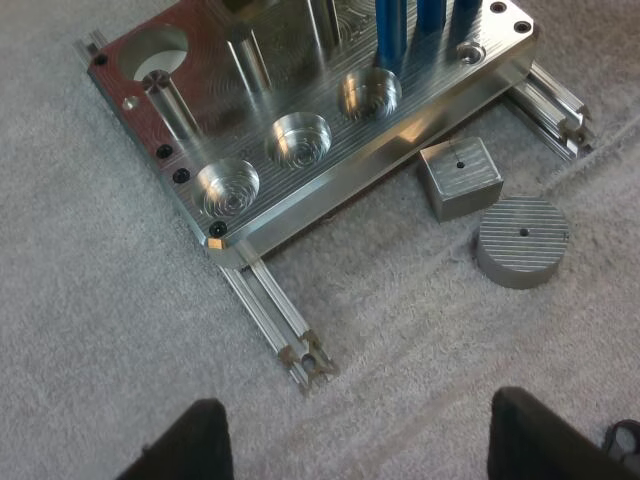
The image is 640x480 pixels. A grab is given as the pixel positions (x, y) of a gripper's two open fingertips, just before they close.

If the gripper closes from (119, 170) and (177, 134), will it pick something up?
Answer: No

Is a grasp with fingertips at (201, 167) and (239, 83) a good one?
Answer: No

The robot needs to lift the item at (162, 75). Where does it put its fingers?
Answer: [[147, 131], [204, 98]]

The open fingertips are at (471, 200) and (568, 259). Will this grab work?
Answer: No

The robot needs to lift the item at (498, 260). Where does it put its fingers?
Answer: [[460, 232], [579, 266]]

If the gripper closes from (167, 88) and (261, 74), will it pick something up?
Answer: No

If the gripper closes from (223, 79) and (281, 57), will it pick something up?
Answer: Yes

